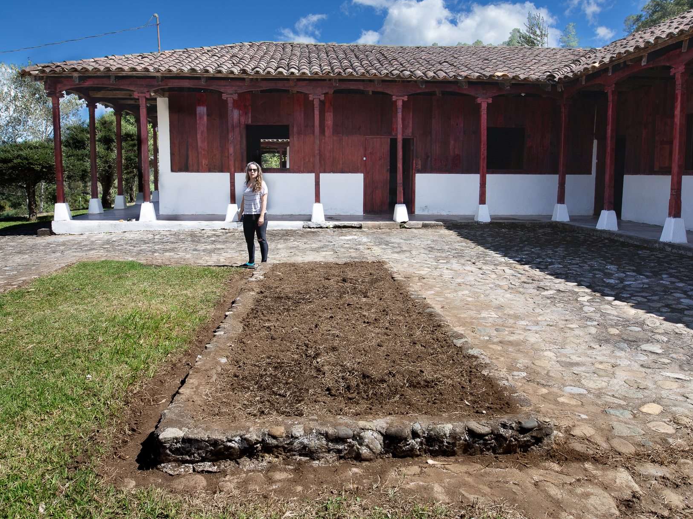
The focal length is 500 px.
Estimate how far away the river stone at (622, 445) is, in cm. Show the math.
Opposite edges: (609, 440), (634, 452)
Physical span ≈ 14.5 cm
Span in the image = √((634 - 609)² + (452 - 440)²) = 28 px
Distance = focal length · physical span / span in the image = 500 · 14.5 / 28 = 258.9 cm
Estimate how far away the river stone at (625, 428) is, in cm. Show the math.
Opposite edges: (610, 425), (643, 431)
Physical span ≈ 18.4 cm
Span in the image = √((643 - 610)² + (431 - 425)²) = 34 px
Distance = focal length · physical span / span in the image = 500 · 18.4 / 34 = 270.6 cm
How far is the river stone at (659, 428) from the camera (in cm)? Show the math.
Opposite edges: (646, 423), (675, 431)
Physical span ≈ 16.5 cm
Span in the image = √((675 - 646)² + (431 - 423)²) = 30 px
Distance = focal length · physical span / span in the image = 500 · 16.5 / 30 = 275.0 cm
